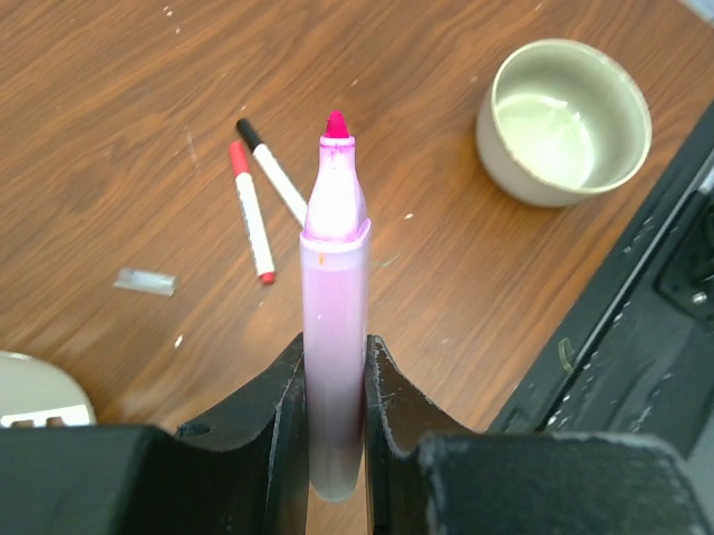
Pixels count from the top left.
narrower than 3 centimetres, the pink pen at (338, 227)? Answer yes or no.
Yes
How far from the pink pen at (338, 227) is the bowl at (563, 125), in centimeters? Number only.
40.7
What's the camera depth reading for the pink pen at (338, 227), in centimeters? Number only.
9.0
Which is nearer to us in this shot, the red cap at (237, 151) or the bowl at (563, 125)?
red cap
